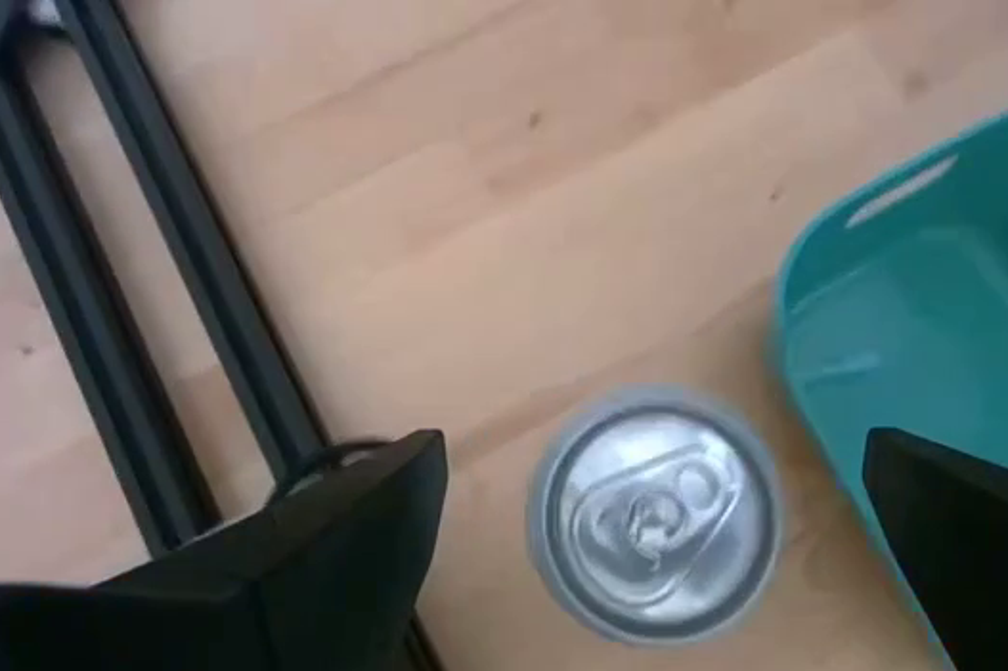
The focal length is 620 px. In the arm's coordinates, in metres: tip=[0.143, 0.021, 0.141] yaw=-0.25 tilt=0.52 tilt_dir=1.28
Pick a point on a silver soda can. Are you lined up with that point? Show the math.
Silver soda can: pixel (653, 517)
Spot straight below the gripper: (638, 457)
Gap right in the image ≈ 0.003 m
Gap up in the image ≈ -0.014 m
Image right, in the arm's axes = (cos(yaw), sin(yaw)) = (cos(-0.25), sin(-0.25)) = (0.969, -0.247)
Image up, in the arm's axes = (-sin(yaw), cos(yaw)) = (0.247, 0.969)
Move = gap right × image right + gap up × image up = 0.003 × (0.969, -0.247) + (-0.014) × (0.247, 0.969) = (-0.001, -0.014) m
New position = tip + move = (0.143, 0.021) + (-0.001, -0.014) = (0.142, 0.007) m
Distance to move = √((-0.001)² + (-0.014)²) = 0.014 m
Lined up (within 0.02 m)? 0.014 < 0.02, so yes
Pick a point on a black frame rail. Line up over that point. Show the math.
Black frame rail: pixel (236, 329)
Spot straight below the gripper: (638, 457)
Gap right in the image ≈ -0.159 m
Gap up in the image ≈ 0.052 m
Image right, in the arm's axes = (cos(yaw), sin(yaw)) = (cos(-0.25), sin(-0.25)) = (0.969, -0.247)
Image up, in the arm's axes = (-sin(yaw), cos(yaw)) = (0.247, 0.969)
Move = gap right × image right + gap up × image up = -0.159 × (0.969, -0.247) + 0.052 × (0.247, 0.969) = (-0.141, 0.090) m
New position = tip + move = (0.143, 0.021) + (-0.141, 0.090) = (0.002, 0.111) m
Distance to move = √((-0.141)² + 0.090²) = 0.167 m
Already lined up (within 0.02 m)? 0.167 ≥ 0.02, so no
